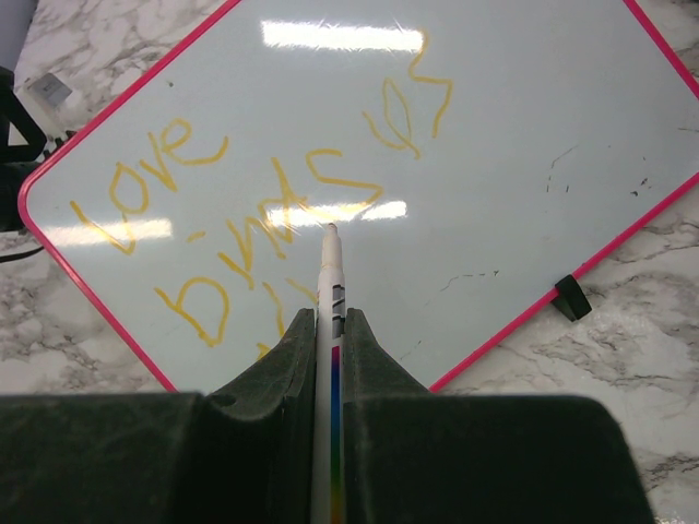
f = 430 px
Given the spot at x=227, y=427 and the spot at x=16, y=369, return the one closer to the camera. Going with the spot at x=227, y=427.
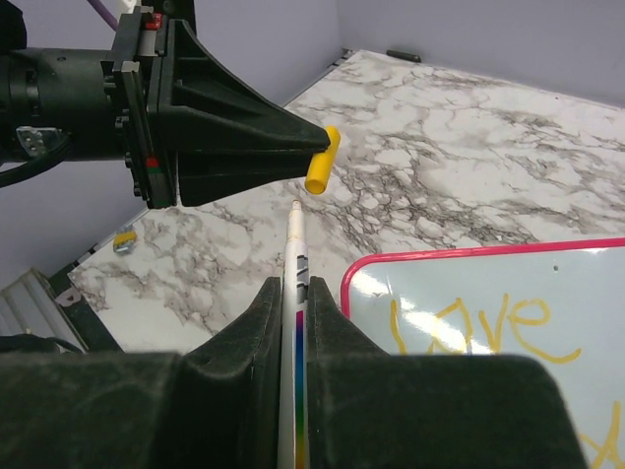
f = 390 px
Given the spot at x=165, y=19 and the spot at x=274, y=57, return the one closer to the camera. Going with the spot at x=165, y=19.
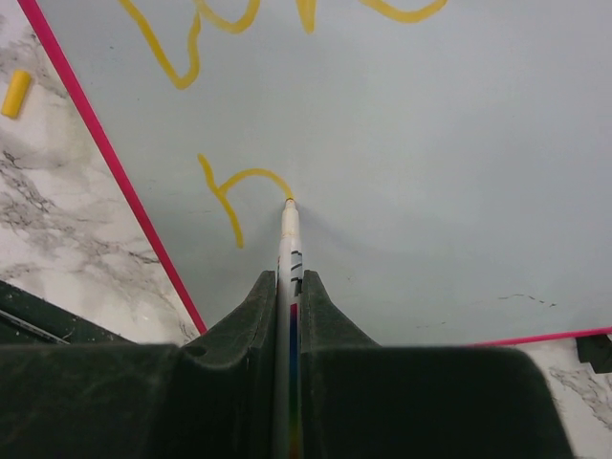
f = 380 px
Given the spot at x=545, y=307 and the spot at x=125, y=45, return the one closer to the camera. Going with the spot at x=125, y=45.
